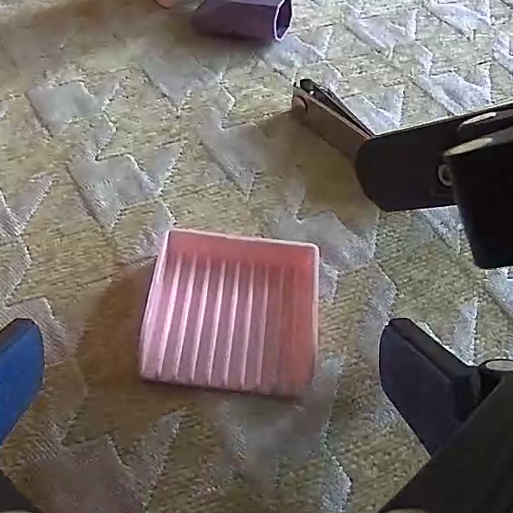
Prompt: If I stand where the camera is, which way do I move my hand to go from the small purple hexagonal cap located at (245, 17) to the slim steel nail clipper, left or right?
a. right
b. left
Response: a. right

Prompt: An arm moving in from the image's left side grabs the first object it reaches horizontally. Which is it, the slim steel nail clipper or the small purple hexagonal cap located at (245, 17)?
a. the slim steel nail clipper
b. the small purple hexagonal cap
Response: b. the small purple hexagonal cap

